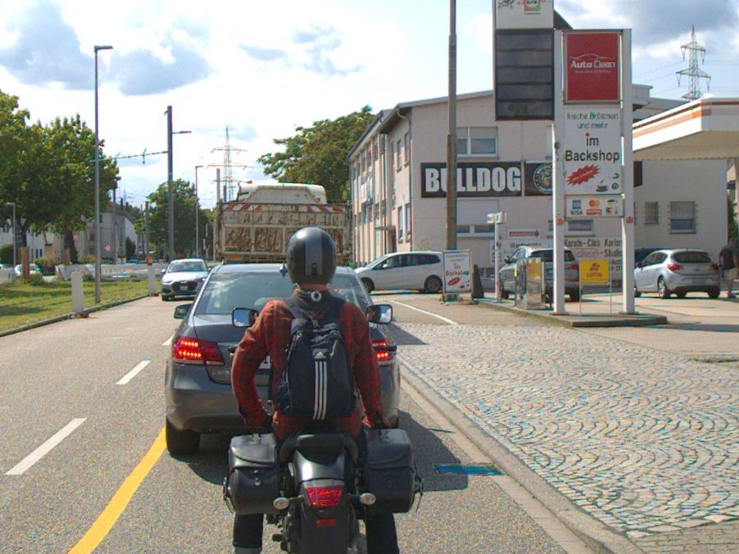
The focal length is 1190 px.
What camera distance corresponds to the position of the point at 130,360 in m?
17.4

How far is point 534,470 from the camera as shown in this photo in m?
8.76

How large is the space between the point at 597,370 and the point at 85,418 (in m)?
6.80

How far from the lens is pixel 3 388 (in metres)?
14.4

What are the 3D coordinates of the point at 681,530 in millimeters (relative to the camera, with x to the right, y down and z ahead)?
(1704, 1321, 6617)

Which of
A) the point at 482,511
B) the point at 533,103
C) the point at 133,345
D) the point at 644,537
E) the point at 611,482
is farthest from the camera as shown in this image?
the point at 533,103

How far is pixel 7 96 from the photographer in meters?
61.0

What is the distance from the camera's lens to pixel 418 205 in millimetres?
50462

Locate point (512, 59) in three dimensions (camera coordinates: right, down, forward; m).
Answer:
(3.14, -4.57, 26.35)

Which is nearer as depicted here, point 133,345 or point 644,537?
point 644,537

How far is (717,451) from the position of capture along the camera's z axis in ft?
30.1

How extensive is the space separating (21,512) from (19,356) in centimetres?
1186

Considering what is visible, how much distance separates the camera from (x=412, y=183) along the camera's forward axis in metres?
50.5

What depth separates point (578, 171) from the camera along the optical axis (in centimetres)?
2660

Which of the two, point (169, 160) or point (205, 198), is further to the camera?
point (169, 160)

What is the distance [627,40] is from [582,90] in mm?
1434

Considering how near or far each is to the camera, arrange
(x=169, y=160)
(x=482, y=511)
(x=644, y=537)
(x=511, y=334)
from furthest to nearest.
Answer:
(x=169, y=160) > (x=511, y=334) > (x=482, y=511) > (x=644, y=537)

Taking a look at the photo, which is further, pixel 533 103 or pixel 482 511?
pixel 533 103

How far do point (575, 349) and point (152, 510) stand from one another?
11693 millimetres

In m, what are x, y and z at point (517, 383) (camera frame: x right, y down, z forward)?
(1.76, 1.21, 14.31)

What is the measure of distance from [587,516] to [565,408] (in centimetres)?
461

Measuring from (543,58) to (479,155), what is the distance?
960 inches

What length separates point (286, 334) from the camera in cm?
541
